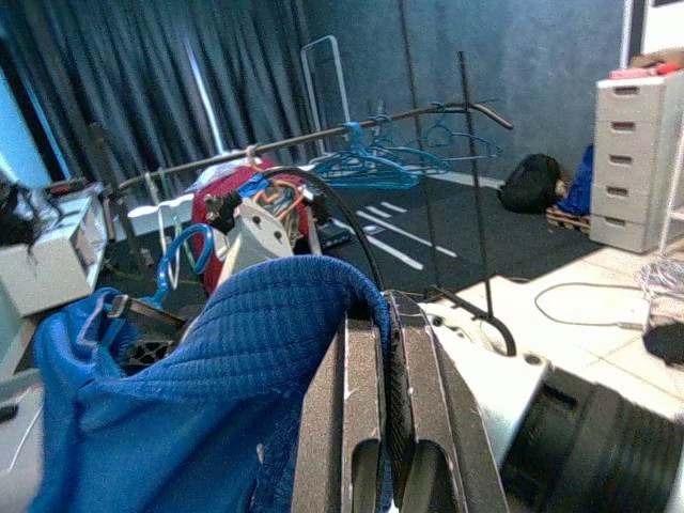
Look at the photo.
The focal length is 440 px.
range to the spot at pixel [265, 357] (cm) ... 10.5
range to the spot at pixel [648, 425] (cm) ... 16.5
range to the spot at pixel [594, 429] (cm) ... 16.4
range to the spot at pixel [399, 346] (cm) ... 8.4
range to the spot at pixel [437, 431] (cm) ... 6.7
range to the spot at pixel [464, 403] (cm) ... 7.3
